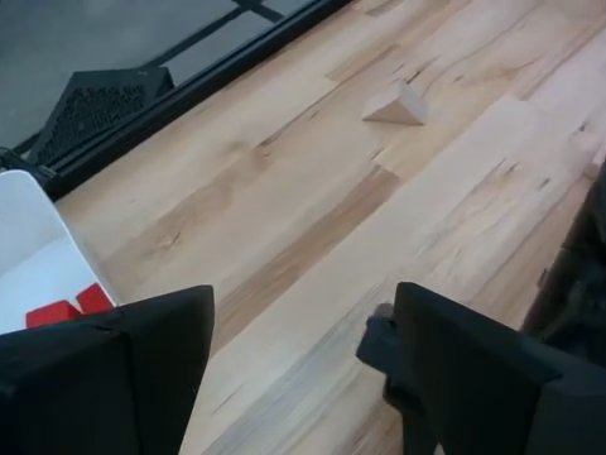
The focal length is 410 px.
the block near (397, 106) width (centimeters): 3.6
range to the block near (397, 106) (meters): 0.374
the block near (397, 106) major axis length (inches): 2.1
